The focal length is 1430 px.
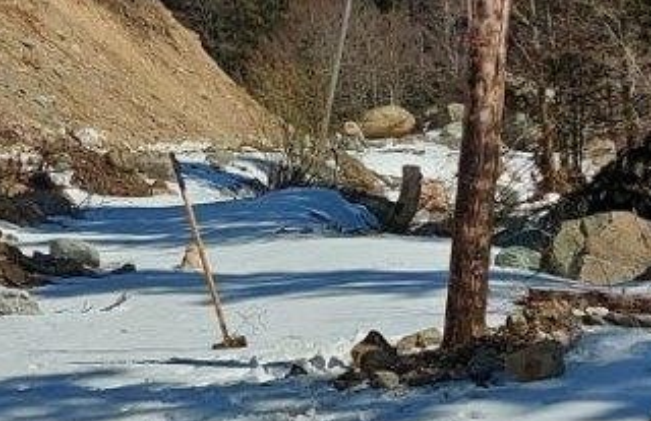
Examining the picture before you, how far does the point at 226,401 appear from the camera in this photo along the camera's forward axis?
31.5ft

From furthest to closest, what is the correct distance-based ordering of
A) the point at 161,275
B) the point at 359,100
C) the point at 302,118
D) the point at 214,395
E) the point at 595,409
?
the point at 359,100 → the point at 302,118 → the point at 161,275 → the point at 214,395 → the point at 595,409

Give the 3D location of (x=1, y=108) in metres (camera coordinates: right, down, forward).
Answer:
(-9.02, -2.83, 39.29)

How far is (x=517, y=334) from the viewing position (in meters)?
10.0

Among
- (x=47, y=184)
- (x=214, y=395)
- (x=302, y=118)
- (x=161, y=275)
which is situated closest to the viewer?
(x=214, y=395)

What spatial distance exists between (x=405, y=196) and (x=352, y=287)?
9354 mm

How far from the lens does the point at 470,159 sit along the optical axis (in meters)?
10.2

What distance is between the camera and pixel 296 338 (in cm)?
1229

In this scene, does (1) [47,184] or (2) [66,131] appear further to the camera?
(2) [66,131]

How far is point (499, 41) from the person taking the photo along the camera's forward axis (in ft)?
32.9

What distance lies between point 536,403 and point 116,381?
3.64 metres

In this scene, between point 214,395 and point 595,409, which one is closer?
point 595,409

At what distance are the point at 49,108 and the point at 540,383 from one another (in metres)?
34.8

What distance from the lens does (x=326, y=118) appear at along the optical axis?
35585 mm

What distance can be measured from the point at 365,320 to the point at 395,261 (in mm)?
4896

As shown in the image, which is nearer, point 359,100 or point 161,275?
point 161,275

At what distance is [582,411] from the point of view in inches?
313

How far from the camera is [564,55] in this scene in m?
21.7

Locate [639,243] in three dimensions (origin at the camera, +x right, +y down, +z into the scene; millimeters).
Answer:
(3686, 379, 17192)

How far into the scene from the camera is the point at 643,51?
67.8 feet

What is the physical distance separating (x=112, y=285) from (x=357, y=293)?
344 centimetres

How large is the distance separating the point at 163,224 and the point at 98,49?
2534 centimetres

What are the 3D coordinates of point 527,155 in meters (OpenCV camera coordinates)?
(3.76, -1.03, 27.05)
